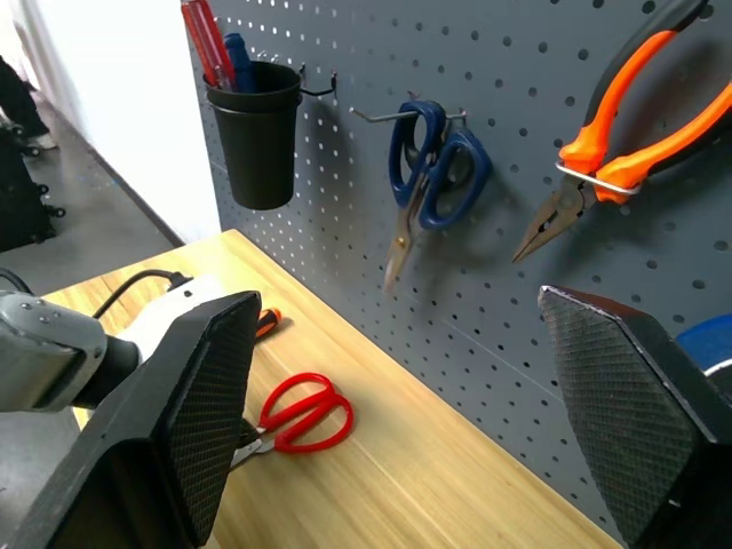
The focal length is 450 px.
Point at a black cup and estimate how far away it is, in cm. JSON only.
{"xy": [263, 157], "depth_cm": 40.4}
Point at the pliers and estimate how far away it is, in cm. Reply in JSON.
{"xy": [588, 183], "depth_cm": 25.2}
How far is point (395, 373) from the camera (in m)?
0.488
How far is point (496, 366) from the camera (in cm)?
41.3
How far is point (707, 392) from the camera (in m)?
0.063
